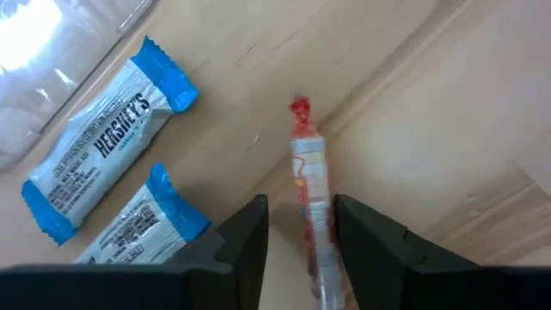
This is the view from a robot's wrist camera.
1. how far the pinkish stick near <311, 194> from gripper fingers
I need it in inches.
around 0.6 inches
